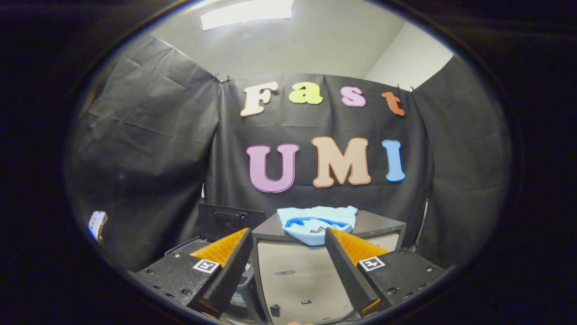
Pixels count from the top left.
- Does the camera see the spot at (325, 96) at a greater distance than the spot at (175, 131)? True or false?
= True
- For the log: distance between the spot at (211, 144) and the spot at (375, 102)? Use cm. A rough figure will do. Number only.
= 114
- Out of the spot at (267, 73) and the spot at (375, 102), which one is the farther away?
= spot at (267, 73)
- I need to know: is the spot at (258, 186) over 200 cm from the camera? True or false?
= False
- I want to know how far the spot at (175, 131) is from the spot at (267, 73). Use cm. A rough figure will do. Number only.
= 87
